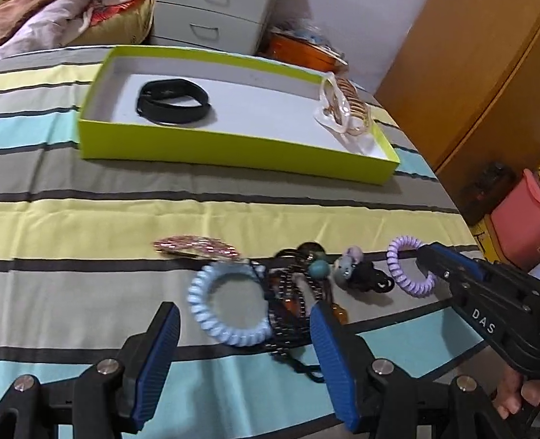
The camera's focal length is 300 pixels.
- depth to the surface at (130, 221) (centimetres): 16.9
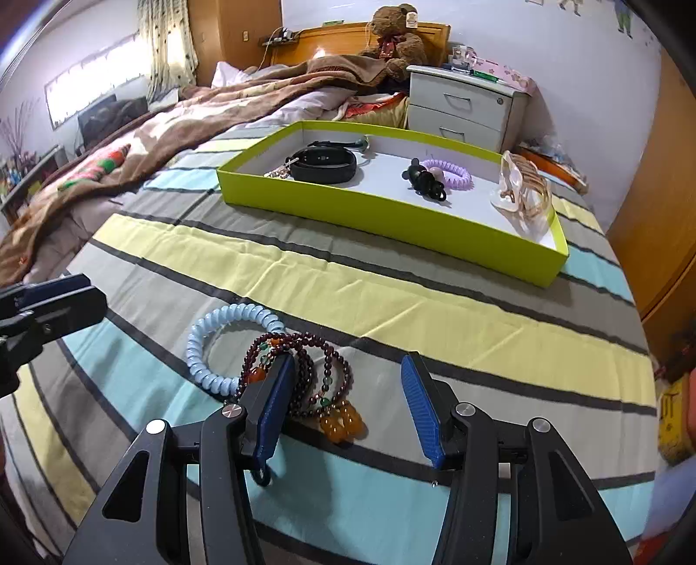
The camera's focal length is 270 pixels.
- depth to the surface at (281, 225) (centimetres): 19.1
